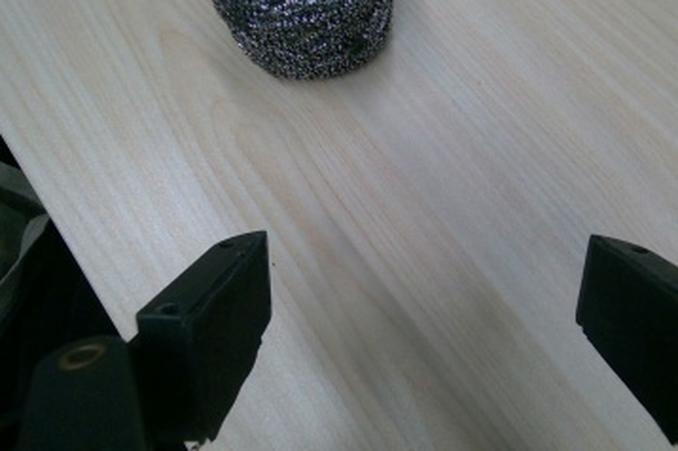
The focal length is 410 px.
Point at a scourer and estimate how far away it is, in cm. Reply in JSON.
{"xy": [305, 29], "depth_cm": 12.1}
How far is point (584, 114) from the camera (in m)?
0.15
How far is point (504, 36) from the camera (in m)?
0.15
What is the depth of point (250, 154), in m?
0.15
